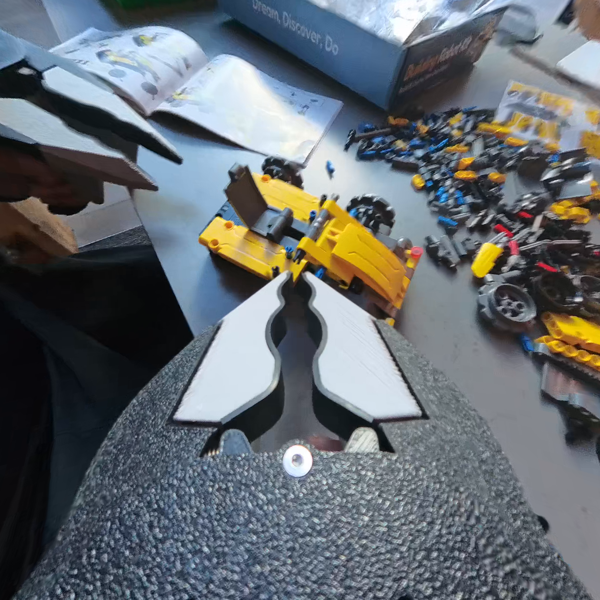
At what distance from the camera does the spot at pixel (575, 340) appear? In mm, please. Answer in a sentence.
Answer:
Measured from the camera, the spot at pixel (575, 340) is 171 millimeters away.
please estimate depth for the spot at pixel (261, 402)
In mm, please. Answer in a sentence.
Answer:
The camera's distance to the spot at pixel (261, 402) comes out to 67 millimeters.
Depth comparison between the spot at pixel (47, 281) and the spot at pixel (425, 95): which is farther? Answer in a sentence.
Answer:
Of the pair the spot at pixel (47, 281) and the spot at pixel (425, 95), the one farther out is the spot at pixel (425, 95).
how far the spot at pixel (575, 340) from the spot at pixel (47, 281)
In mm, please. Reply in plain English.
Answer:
Straight-line distance, the spot at pixel (575, 340) to the spot at pixel (47, 281): 467 millimeters.
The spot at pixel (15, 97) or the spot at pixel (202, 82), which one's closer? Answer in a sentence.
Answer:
Of the spot at pixel (15, 97) and the spot at pixel (202, 82), the one nearer the lens is the spot at pixel (15, 97).
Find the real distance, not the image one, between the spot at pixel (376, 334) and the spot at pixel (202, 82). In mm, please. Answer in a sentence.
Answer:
The distance from the spot at pixel (376, 334) to the spot at pixel (202, 82) is 347 millimeters.
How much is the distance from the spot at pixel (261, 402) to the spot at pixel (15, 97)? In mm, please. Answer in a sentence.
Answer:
Measured in 3D, the distance from the spot at pixel (261, 402) to the spot at pixel (15, 97) is 279 millimeters.
